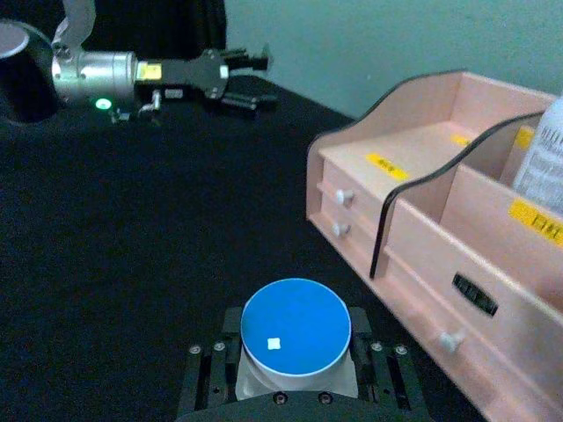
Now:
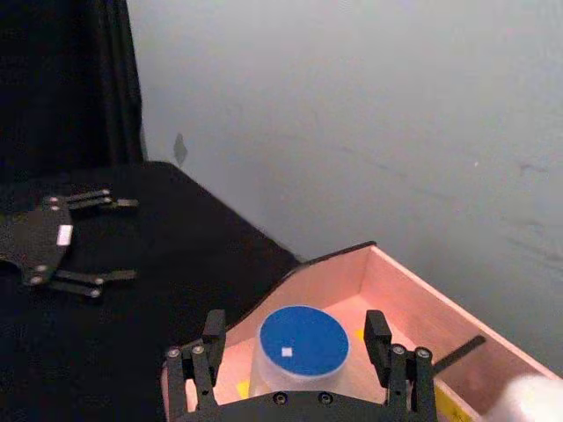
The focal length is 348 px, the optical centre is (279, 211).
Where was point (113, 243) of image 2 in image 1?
[227, 123]
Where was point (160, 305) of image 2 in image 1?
[276, 157]
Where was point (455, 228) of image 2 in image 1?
[542, 56]
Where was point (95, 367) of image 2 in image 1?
[239, 186]
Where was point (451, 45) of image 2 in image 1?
out of view
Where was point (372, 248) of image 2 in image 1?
[463, 74]
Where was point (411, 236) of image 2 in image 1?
[497, 77]
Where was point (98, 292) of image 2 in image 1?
[254, 106]
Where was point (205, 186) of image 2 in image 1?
[291, 88]
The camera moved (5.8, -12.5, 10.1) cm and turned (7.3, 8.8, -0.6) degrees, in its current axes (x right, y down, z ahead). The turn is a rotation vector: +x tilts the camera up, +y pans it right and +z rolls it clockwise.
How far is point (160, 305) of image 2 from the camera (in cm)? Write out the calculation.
Same point in image 1: (276, 157)
Lens distortion: small
Corrected for the turn = (276, 157) rotated by (-7.3, -8.8, 0.6) degrees = (223, 201)
Disparity in y = 201 - 305 = -104 px
Pixels from centre = 201 - 211 = -10 px
Depth = (focal length * move down - pixels from centre * move ahead) / disparity = (348 * (-12.5) - (-10) * 10.1) / (-104) = (-4350 - (-101)) / (-104) = -4249 / (-104) = 40.9 cm
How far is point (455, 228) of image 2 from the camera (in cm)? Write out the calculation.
Same point in image 1: (542, 56)
Lens distortion: small
Corrected for the turn = (542, 56) rotated by (-7.3, -8.8, 0.6) degrees = (458, 120)
Disparity in y = 120 - 228 = -108 px
Pixels from centre = 120 - 211 = -91 px
Depth = (focal length * move down - pixels from centre * move ahead) / disparity = (348 * (-12.5) - (-91) * 10.1) / (-108) = (-4350 - (-919.1)) / (-108) = -3430.9 / (-108) = 31.8 cm
